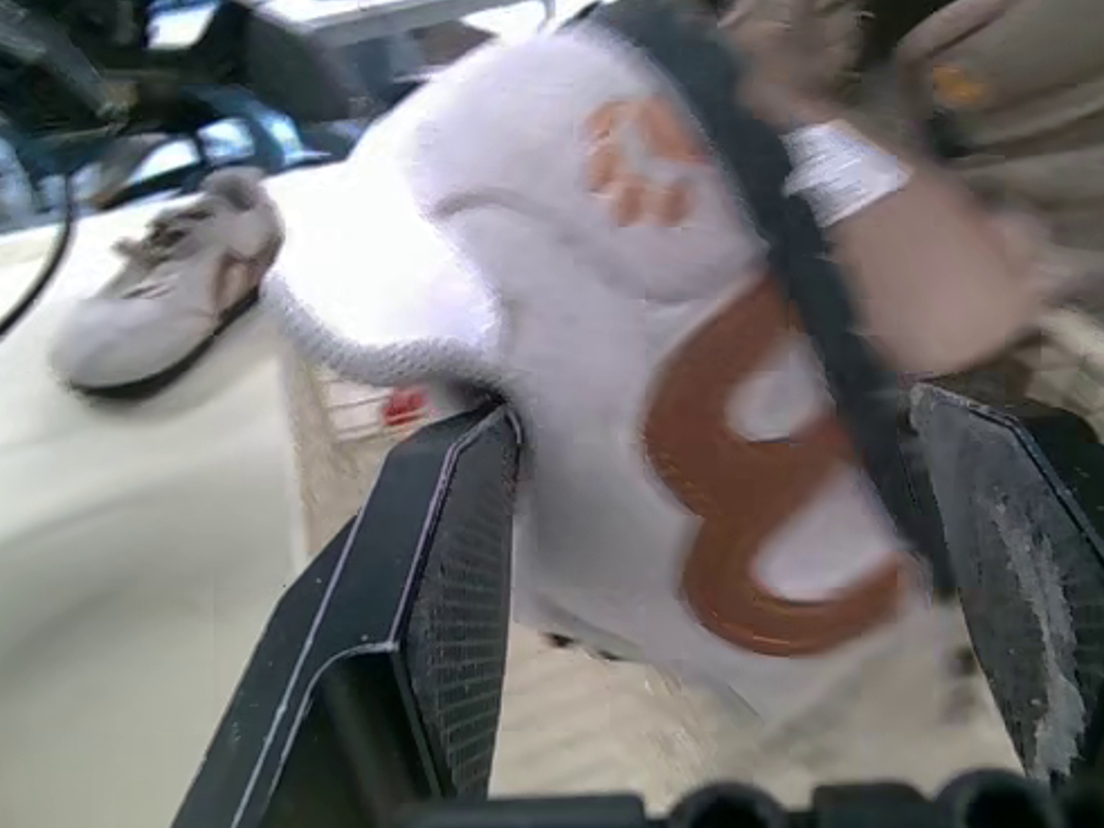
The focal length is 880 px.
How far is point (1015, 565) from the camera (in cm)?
7.9
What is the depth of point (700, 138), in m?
0.111
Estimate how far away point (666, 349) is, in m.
0.108
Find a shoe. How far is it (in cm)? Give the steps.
Position in the image: (198, 266)
Opposite edges: (72, 387), (265, 194)
Size in the image = sqrt((265 - 72)**2 + (387 - 194)**2) = 273 px
Physical size ~ 15.0 cm
Depth = focal length * physical size / size in the image = 880 * 15.0 / 273 = 48.4 cm
